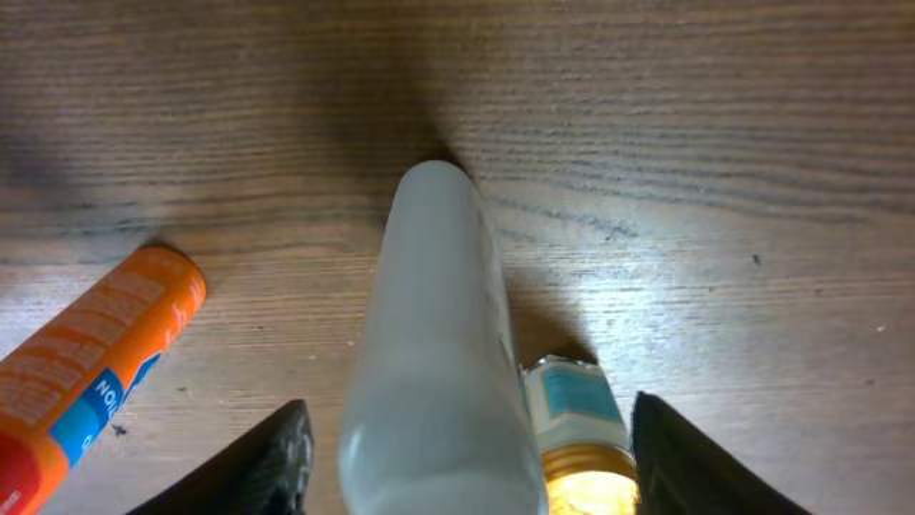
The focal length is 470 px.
- Suppose the orange tube is slid to the left in the camera's view while the gripper stays still. Relative to the gripper, is the orange tube moving toward it or away from it?
(A) toward it (B) away from it
- (B) away from it
- Would turning the camera right swing it away from or toward the orange tube?
(A) toward (B) away from
- (B) away from
